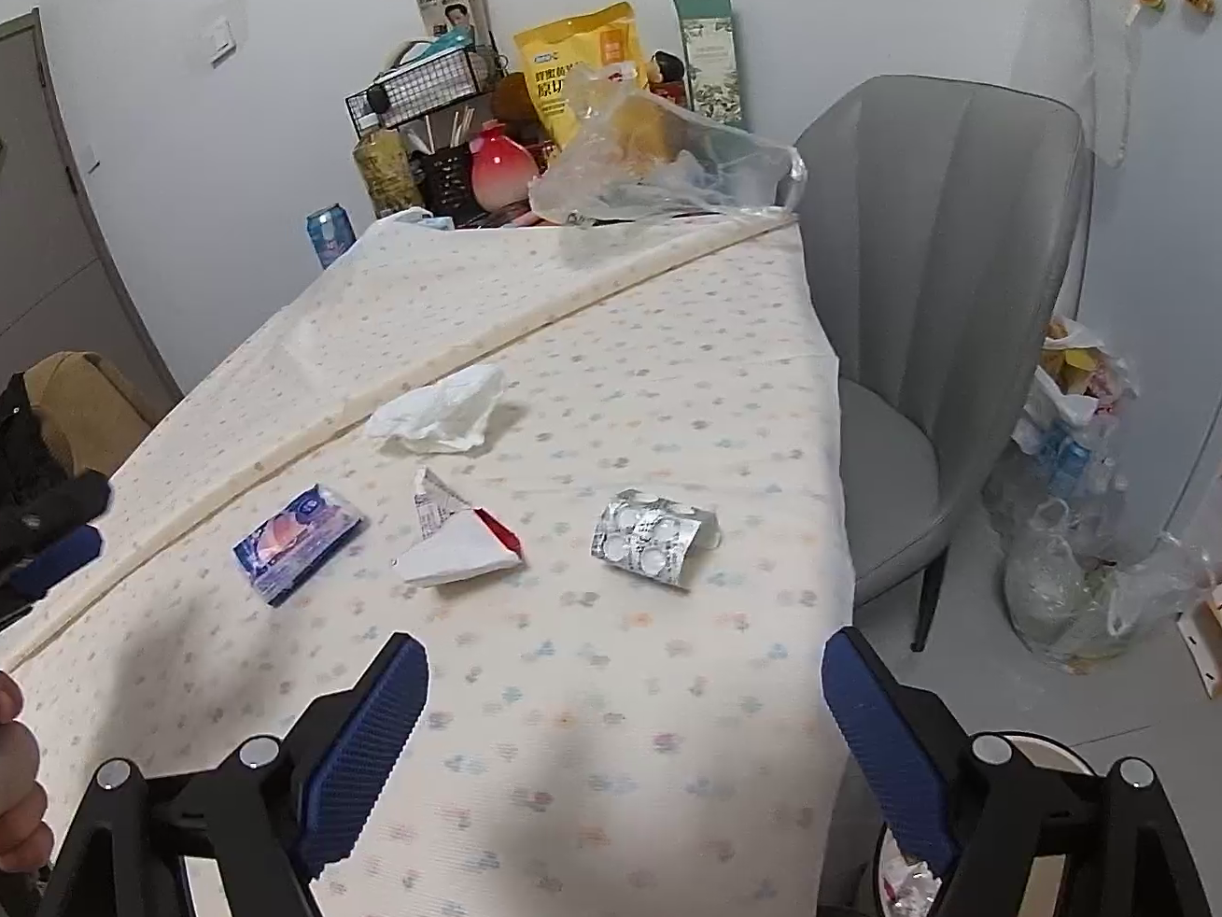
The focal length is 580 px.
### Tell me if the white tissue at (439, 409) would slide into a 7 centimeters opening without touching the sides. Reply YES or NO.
YES.

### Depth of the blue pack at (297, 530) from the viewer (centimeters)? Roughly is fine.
About 28 centimeters.

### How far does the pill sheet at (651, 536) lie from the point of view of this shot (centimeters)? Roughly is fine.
About 22 centimeters.

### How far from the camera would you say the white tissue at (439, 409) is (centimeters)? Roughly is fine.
About 32 centimeters.

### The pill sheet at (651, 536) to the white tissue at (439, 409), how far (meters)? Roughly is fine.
About 0.16 meters.

